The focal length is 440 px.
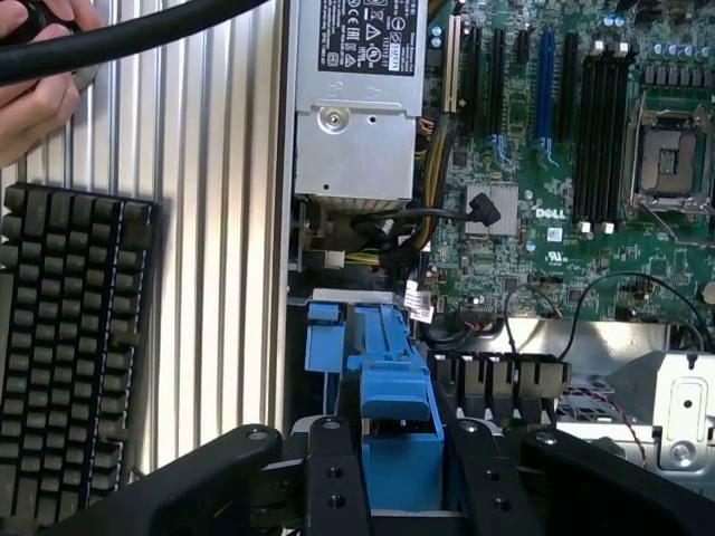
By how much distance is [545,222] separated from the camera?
0.39 m

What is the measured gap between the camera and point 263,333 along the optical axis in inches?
15.97

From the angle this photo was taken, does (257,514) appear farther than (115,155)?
No

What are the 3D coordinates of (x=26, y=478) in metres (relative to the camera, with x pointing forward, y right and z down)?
(0.379, -0.288, 0.179)

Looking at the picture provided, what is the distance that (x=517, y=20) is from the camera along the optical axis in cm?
37.4

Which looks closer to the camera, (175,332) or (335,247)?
(335,247)

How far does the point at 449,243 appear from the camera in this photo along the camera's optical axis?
389 millimetres

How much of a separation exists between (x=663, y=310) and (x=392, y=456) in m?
0.39

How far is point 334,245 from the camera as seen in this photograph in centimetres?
38.5

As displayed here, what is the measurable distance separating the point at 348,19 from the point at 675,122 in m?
0.32

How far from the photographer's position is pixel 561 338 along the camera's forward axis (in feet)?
1.33

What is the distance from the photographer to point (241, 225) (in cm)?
40.2

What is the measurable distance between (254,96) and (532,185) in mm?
261

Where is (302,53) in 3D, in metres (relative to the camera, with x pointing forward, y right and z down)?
(0.227, -0.029, -0.114)

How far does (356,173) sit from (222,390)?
27.3cm

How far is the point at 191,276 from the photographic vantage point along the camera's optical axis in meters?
0.41

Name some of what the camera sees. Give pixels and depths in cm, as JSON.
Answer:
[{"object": "keyboard", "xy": [68, 334], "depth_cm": 37.1}]

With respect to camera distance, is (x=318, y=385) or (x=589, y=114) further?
(x=589, y=114)
